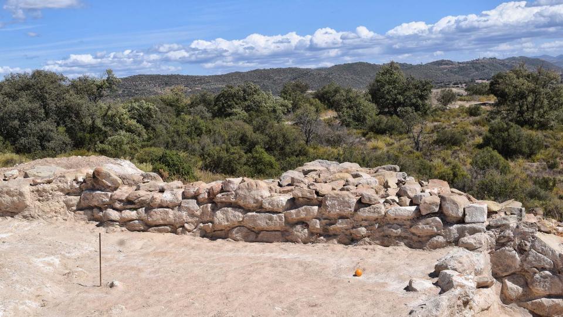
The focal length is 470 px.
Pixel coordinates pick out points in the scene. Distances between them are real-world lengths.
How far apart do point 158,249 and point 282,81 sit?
57593mm

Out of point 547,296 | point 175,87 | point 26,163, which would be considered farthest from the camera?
point 175,87

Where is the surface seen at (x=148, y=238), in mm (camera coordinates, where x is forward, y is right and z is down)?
(7406, -2112, 1264)

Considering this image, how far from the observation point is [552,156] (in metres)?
17.9

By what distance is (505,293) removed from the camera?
6.00m

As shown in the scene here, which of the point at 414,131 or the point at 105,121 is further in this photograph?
the point at 414,131

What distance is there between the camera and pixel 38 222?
7.75 metres

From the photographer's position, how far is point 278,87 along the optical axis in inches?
2296

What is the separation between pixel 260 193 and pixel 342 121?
1998cm

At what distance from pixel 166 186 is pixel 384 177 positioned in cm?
363

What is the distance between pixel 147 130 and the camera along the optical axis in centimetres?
2006

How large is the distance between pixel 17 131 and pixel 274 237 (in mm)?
13428

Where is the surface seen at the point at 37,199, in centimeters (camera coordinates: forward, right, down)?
(794, -416, 70)

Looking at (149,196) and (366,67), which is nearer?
(149,196)

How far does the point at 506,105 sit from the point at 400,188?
2051 cm

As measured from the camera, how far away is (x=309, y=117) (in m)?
22.7

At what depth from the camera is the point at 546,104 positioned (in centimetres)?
2264

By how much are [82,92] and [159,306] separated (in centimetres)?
1815

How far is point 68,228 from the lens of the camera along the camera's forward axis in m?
7.61

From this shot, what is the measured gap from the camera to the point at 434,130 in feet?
76.4

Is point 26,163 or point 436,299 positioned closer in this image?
point 436,299

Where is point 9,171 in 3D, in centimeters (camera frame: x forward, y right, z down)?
(902, -527, 26)

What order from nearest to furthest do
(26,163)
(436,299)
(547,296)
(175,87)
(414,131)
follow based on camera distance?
1. (436,299)
2. (547,296)
3. (26,163)
4. (414,131)
5. (175,87)
